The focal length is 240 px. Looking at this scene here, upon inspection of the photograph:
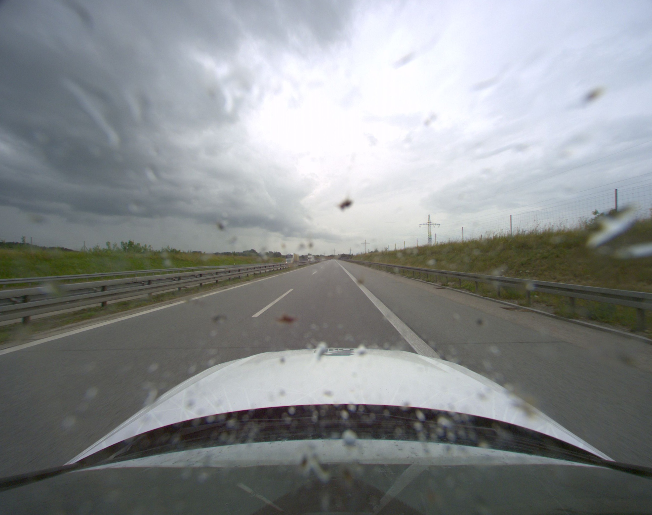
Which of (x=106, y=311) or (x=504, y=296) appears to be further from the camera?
(x=504, y=296)

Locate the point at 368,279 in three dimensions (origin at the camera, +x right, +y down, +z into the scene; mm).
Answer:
(2623, 1620, 17002)

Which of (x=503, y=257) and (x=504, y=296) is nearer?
(x=504, y=296)

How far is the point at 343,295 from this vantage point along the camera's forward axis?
32.7 ft

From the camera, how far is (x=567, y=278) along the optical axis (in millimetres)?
8036

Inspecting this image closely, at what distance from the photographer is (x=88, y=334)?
534 cm

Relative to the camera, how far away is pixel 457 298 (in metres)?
8.90

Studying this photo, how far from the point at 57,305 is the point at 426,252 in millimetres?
24555

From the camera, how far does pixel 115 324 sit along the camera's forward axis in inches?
238

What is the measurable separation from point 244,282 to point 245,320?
12436 mm

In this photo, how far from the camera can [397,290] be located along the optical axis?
442 inches

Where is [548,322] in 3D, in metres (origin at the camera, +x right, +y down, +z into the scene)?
(5.03, 1.51, 5.64)

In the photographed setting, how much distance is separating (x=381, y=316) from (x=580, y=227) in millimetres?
9734

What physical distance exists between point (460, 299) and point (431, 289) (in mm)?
2820

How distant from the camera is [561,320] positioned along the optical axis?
19.3 ft

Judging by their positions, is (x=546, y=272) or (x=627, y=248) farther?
(x=546, y=272)

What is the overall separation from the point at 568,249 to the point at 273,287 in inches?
530

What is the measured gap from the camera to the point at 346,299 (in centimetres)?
917

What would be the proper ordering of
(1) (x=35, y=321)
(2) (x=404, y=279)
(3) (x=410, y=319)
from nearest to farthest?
(3) (x=410, y=319), (1) (x=35, y=321), (2) (x=404, y=279)

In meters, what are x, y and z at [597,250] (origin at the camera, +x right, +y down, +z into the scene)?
(9.06, -0.18, 8.27)

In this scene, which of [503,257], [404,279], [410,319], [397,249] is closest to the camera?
[410,319]

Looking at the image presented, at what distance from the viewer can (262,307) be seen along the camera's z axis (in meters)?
7.86

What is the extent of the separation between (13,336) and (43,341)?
101 centimetres
